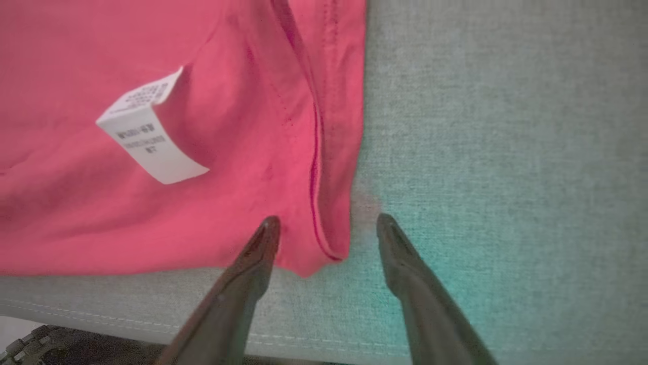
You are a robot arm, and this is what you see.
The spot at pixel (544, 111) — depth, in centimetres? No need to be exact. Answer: 10 cm
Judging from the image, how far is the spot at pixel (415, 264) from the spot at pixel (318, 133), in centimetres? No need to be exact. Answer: 7 cm
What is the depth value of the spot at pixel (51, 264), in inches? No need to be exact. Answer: 6 in
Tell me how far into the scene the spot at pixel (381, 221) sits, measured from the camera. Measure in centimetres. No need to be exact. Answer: 10 cm
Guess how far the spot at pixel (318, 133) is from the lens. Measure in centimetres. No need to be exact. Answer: 11 cm
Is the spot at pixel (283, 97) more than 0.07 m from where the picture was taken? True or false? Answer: True
